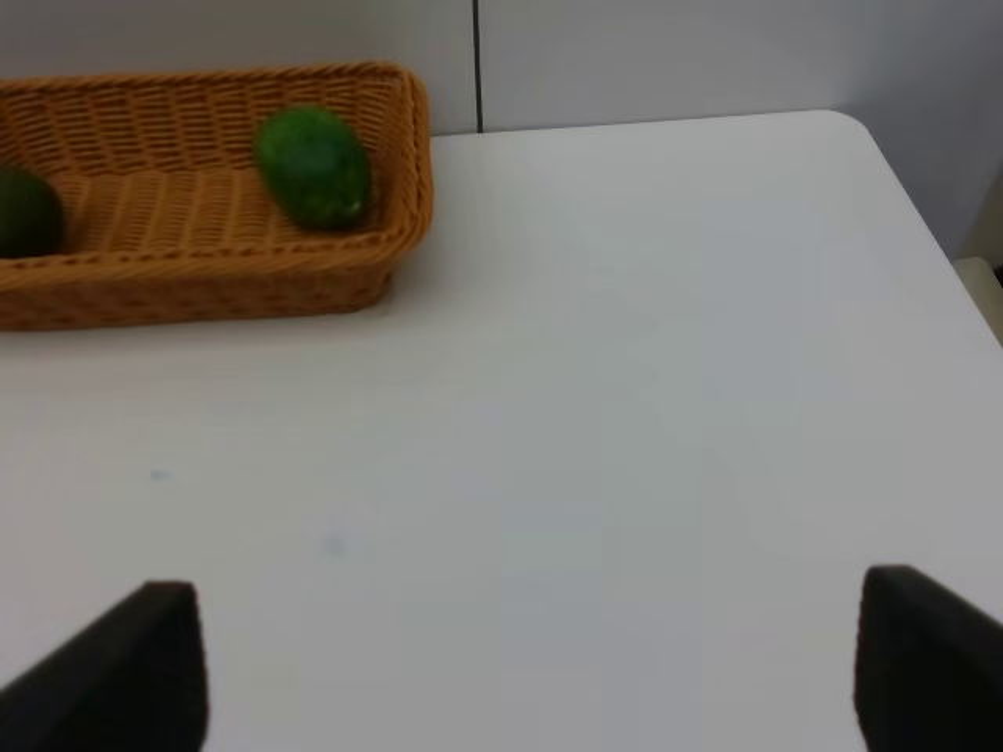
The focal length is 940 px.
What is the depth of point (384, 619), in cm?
41.0
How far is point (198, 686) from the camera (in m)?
0.12
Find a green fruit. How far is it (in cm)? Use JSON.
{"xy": [311, 157], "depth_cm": 55.9}
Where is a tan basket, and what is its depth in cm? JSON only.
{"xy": [179, 235], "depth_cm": 58.8}
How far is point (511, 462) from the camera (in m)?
0.47
